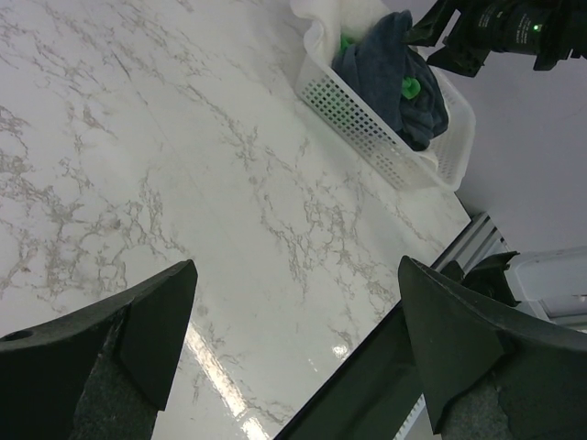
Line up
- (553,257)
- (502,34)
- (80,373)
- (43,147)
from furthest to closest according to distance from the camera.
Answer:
(553,257) > (502,34) > (43,147) > (80,373)

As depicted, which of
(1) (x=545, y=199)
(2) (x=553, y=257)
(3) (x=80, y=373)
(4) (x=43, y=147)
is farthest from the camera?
(1) (x=545, y=199)

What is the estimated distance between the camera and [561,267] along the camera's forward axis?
0.450m

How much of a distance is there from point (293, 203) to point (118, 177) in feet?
0.781

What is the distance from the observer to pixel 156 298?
0.358ft

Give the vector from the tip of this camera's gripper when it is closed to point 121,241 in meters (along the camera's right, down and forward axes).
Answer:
(-0.194, 0.004, 0.245)

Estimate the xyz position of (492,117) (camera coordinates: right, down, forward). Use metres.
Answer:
(0.395, -0.212, 0.729)

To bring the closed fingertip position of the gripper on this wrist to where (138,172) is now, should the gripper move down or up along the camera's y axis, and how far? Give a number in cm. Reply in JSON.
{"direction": "up", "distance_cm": 7.7}

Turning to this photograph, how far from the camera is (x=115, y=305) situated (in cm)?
9.4

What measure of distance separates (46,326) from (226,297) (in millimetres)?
367

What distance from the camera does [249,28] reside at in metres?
0.614

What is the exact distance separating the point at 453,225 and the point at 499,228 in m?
0.163

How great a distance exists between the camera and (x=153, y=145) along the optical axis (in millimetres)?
452

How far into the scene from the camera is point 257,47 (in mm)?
609

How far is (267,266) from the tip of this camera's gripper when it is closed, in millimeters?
336

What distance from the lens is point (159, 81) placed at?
0.487m

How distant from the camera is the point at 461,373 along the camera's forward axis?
0.301 ft

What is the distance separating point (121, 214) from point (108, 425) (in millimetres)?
361

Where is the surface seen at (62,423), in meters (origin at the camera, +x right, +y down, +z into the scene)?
(-0.046, 0.040, 0.069)

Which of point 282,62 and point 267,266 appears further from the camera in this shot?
point 282,62

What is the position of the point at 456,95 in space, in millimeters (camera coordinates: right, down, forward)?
(316, -252, 716)

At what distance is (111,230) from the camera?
393 millimetres

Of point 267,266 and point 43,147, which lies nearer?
point 43,147

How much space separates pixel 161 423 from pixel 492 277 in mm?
462

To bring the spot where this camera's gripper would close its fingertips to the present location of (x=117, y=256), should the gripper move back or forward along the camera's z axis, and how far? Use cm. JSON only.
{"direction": "forward", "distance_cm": 23.9}

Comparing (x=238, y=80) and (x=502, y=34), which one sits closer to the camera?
(x=502, y=34)

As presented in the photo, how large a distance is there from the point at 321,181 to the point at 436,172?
20.5 cm
